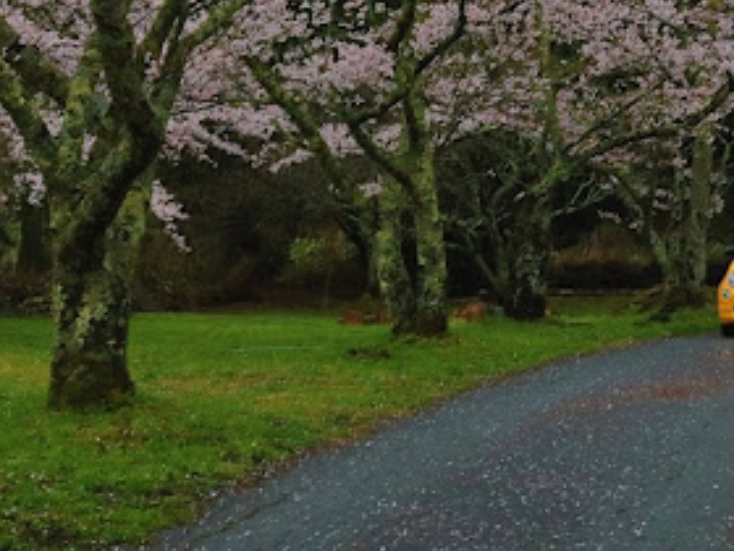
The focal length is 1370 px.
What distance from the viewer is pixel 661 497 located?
10.1m

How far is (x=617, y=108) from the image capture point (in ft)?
86.9

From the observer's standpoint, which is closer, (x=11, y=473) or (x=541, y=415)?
(x=11, y=473)

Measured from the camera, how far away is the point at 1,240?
1512 inches

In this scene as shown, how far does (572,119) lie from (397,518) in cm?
2060

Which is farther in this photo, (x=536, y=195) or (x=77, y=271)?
(x=536, y=195)

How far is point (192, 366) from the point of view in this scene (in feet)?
65.0

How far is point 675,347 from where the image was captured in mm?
21176

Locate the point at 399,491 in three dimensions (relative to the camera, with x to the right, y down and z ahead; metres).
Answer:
(0.27, 1.67, 10.70)

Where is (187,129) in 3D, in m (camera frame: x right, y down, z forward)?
(-4.36, -3.58, 33.79)

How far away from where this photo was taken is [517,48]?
93.7ft

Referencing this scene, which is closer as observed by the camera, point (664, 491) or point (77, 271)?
point (664, 491)

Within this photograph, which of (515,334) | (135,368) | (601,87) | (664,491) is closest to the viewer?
(664,491)

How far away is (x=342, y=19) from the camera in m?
26.7

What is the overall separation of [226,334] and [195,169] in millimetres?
13842

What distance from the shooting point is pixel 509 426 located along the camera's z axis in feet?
44.9

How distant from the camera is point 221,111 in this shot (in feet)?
100.0

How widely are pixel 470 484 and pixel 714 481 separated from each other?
192 cm

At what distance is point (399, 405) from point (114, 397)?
3341mm

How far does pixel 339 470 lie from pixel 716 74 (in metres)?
17.3

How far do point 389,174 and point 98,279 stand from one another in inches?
399

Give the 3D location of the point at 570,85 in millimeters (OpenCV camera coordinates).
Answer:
(4229, -3951, 28031)

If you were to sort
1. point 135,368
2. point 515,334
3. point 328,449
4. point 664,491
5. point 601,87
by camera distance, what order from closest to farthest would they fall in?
point 664,491 < point 328,449 < point 135,368 < point 515,334 < point 601,87
